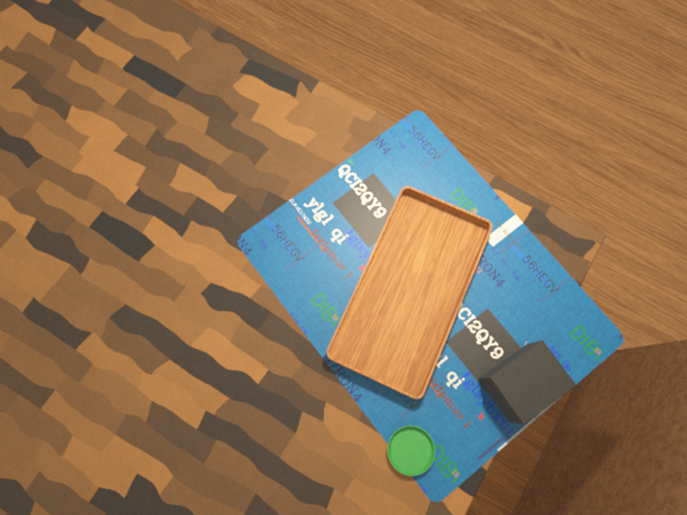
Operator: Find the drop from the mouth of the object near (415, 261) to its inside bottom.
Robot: 2.3 cm
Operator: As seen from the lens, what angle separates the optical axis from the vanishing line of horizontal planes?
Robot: 76 degrees
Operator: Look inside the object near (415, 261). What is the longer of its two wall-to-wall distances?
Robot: 28.4 cm
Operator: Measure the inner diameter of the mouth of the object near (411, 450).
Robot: 6.4 cm
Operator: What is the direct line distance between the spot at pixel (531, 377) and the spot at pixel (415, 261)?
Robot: 23.5 cm
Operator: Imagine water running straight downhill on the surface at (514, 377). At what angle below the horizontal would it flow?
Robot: 0 degrees
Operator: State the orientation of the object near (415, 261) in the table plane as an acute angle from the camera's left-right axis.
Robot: 65 degrees
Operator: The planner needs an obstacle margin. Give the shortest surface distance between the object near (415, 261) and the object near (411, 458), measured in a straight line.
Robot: 3.7 cm
